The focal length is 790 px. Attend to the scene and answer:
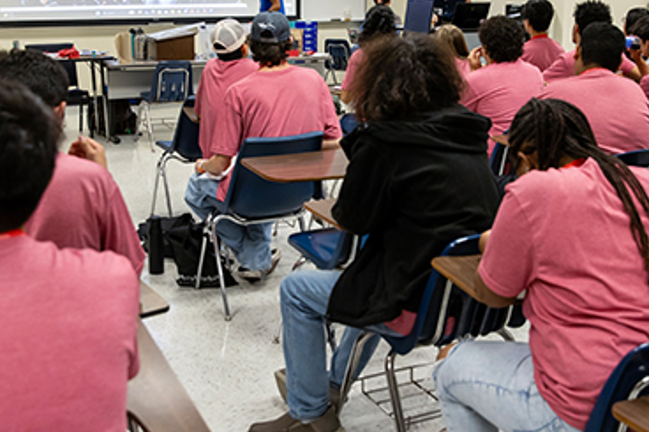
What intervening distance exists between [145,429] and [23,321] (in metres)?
0.42

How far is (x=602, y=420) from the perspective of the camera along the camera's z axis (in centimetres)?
150

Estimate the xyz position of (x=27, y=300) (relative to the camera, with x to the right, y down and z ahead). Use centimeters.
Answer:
(-39, 11, 106)

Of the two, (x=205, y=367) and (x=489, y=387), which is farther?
(x=205, y=367)

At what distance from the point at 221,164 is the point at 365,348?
1.17m

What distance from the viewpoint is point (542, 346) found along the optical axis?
1648 mm

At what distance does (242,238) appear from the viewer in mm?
3616

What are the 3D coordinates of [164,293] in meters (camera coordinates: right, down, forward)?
(-0.73, 0.35, 3.64)

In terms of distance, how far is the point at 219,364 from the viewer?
300cm

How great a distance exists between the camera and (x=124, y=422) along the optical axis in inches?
45.1

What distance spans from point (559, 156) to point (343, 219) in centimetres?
62

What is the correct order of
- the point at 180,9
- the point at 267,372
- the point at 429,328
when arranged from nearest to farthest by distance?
1. the point at 429,328
2. the point at 267,372
3. the point at 180,9

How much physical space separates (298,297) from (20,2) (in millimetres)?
7579

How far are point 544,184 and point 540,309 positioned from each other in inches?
10.6

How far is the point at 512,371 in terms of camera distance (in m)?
1.73

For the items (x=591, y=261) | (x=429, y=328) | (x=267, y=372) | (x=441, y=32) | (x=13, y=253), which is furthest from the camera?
(x=441, y=32)

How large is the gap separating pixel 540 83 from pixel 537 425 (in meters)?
2.67

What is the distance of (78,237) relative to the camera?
1734mm

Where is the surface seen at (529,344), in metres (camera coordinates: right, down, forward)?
(0.45, 0.28, 1.74)

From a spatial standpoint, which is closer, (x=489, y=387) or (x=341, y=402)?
(x=489, y=387)

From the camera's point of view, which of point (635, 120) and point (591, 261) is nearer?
point (591, 261)

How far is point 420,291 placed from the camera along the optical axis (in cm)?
208

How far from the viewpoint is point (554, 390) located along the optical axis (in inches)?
63.2
